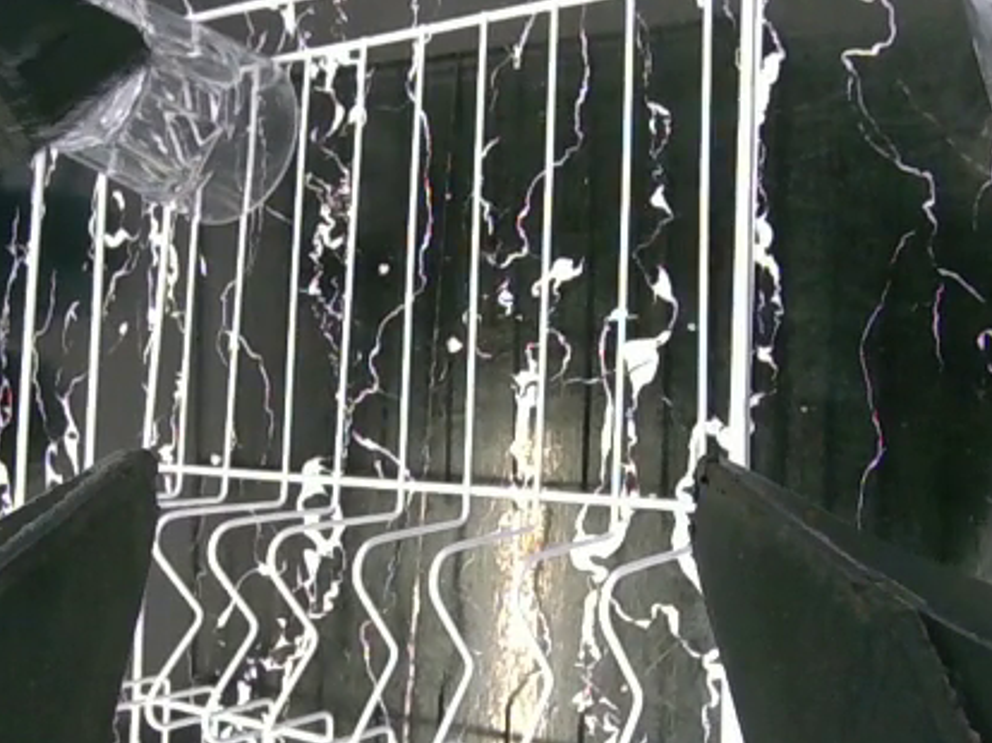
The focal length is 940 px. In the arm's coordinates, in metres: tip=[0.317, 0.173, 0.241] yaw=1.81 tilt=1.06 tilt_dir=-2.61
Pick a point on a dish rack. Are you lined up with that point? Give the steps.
Dish rack: pixel (422, 696)
Where the gripper would land if lowered straight down: (708, 473)
Error right in the picture ≈ -0.122 m
Error up in the picture ≈ -0.093 m
Picture right, in the arm's axes = (cos(yaw), sin(yaw)) = (cos(1.81), sin(1.81)) = (-0.237, 0.972)
Picture up, in the arm's axes = (-sin(yaw), cos(yaw)) = (-0.972, -0.237)
Move = error right × picture right + error up × picture up = -0.122 × (-0.237, 0.972) + (-0.093) × (-0.972, -0.237) = (0.119, -0.097) m
New position = tip + move = (0.317, 0.173) + (0.119, -0.097) = (0.436, 0.076) m
Length of the move = √(0.119² + (-0.097)²) = 0.154 m
Lined up (within 0.02 m)? 0.154 ≥ 0.02, so no
